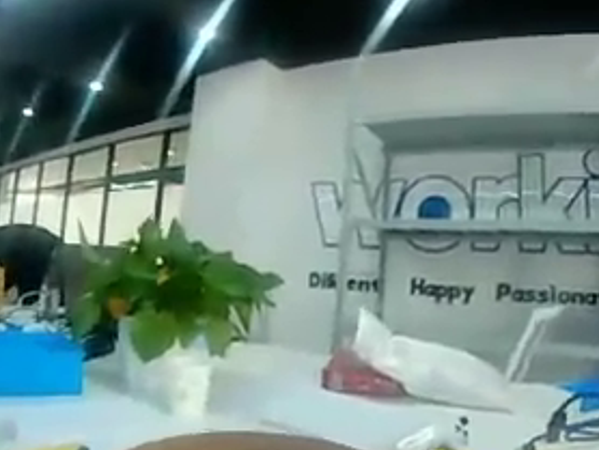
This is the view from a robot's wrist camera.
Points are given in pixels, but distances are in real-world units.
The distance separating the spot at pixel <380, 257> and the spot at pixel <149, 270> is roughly 2.25 meters.
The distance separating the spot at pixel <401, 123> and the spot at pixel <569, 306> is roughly 1.42 meters.
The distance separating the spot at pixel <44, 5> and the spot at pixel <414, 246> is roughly 3.21 meters.
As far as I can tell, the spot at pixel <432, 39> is 2.91 meters from the camera.
